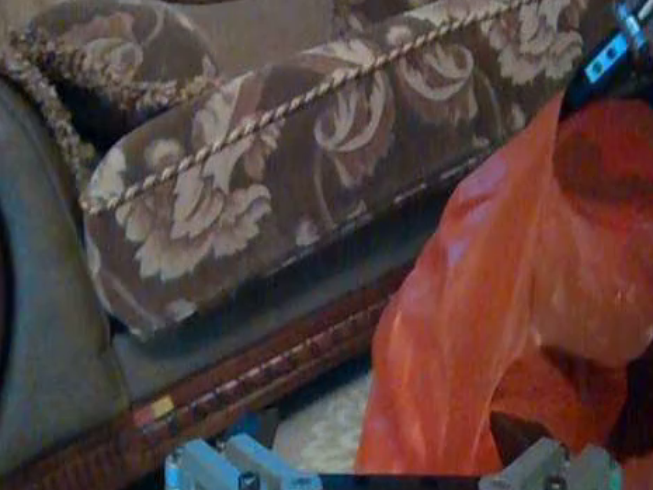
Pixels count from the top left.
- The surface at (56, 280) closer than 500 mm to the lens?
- No
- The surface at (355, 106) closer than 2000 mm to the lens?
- Yes
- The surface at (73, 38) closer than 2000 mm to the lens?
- Yes
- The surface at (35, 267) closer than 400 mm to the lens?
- No
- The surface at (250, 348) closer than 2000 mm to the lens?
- Yes
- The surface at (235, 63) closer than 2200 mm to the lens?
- Yes
